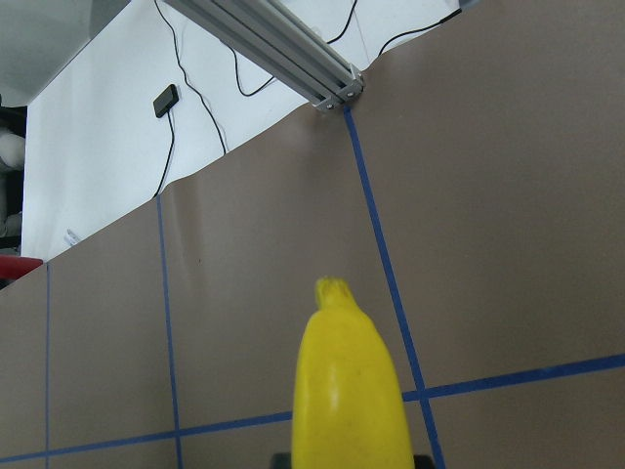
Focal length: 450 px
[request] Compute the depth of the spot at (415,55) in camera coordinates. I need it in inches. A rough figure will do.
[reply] 21 inches.
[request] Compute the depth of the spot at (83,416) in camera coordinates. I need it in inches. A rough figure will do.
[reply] 33 inches.
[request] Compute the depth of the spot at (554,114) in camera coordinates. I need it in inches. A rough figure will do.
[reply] 17 inches.
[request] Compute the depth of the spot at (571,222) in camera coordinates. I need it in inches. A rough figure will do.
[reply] 16 inches.
